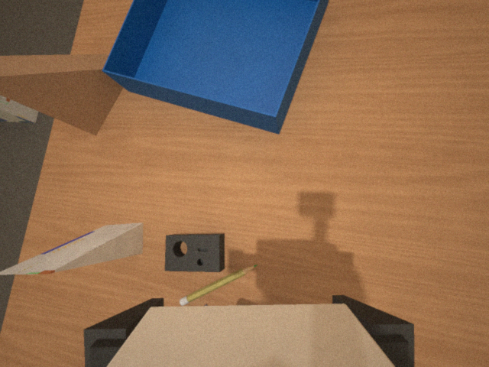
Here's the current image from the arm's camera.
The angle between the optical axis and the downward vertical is 16 degrees.
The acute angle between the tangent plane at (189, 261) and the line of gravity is 90 degrees.
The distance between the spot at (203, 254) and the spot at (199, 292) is 2 inches.
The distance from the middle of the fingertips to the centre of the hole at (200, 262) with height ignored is 3 inches.
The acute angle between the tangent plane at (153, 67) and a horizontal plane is 0 degrees.
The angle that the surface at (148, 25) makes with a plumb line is 0 degrees.
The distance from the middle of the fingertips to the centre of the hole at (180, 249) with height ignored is 5 inches.
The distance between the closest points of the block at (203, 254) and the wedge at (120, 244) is 2 inches.
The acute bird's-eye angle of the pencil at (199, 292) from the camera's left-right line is 27 degrees.
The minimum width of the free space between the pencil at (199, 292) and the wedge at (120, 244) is 3 inches.
